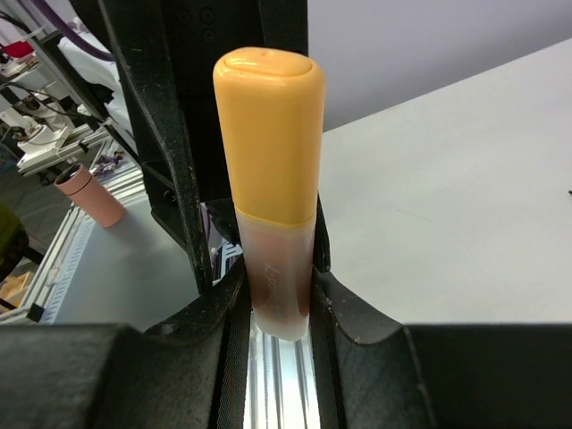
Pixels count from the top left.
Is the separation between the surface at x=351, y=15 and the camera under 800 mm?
Yes
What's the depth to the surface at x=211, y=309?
89 mm
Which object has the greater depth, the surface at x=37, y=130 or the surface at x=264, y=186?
The surface at x=37, y=130
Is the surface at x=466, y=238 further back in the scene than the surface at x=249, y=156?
Yes
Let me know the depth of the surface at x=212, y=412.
67 mm
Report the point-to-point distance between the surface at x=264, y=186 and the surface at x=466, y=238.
417 mm
